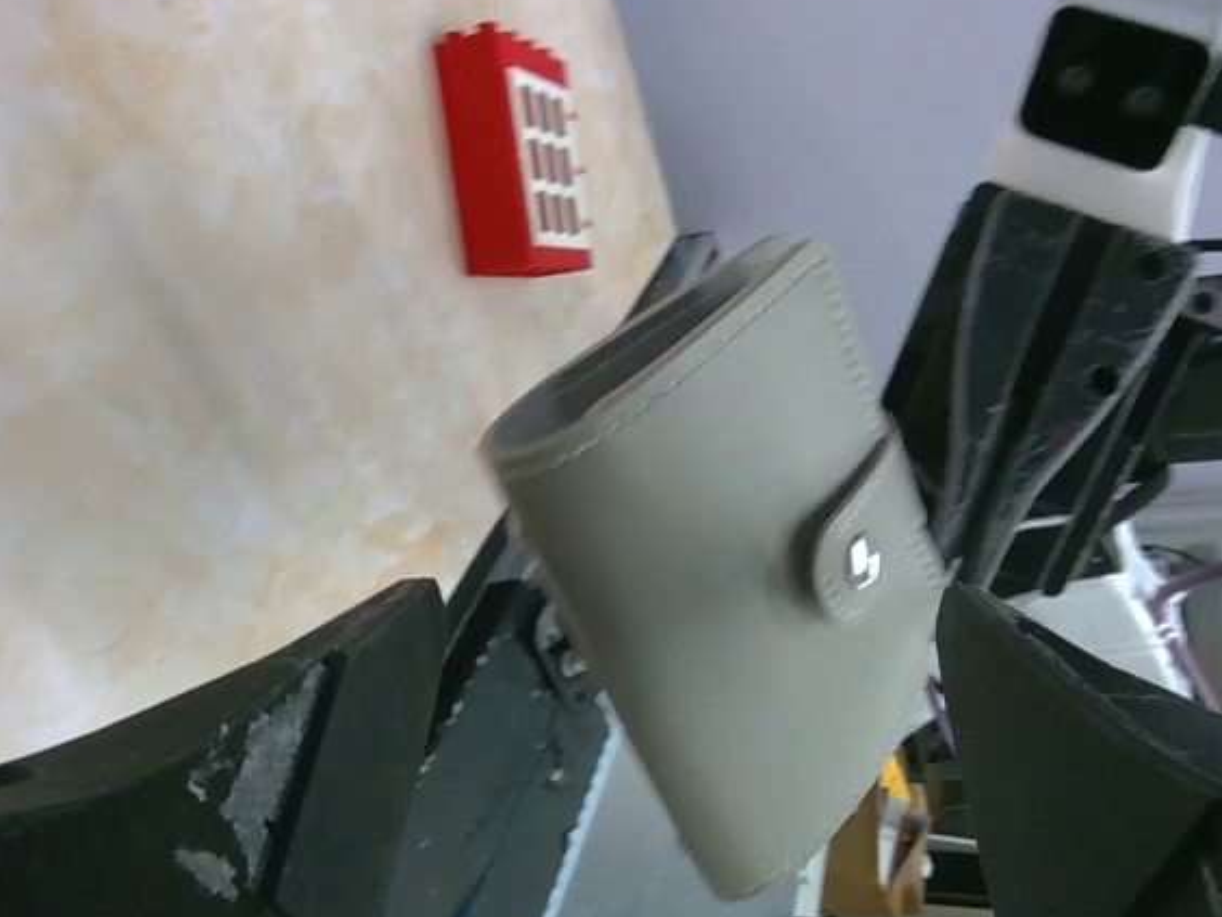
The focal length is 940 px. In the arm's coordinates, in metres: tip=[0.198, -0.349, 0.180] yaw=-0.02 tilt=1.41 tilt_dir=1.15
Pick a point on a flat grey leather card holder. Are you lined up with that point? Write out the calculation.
Flat grey leather card holder: pixel (703, 508)
Where the gripper would land if it went straight down: (682, 607)
Error right in the picture ≈ -0.007 m, after correcting for the viewing angle (in raw pixels, the point is right of the landing spot)
Error up in the picture ≈ 0.014 m
Picture right, in the arm's axes = (cos(yaw), sin(yaw)) = (cos(-0.02), sin(-0.02)) = (1.000, -0.020)
Picture up, in the arm's axes = (-sin(yaw), cos(yaw)) = (0.020, 1.000)
Move = error right · picture right + error up · picture up = -0.007 · (1.000, -0.020) + 0.014 · (0.020, 1.000) = (-0.007, 0.014) m
New position = tip + move = (0.198, -0.349) + (-0.007, 0.014) = (0.191, -0.335) m
Distance to move = √((-0.007)² + 0.014²) = 0.016 m
Lined up (within 0.02 m)? 0.016 < 0.02, so yes
